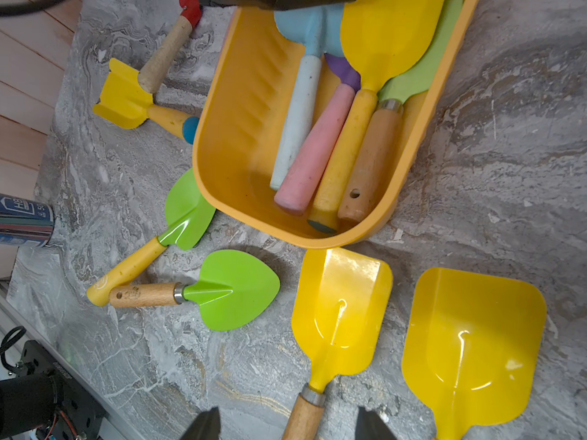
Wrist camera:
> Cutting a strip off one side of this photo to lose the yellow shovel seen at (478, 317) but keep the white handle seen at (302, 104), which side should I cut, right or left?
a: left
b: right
b
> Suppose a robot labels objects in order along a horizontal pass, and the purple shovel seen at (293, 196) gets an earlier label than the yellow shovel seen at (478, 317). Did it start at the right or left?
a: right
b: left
b
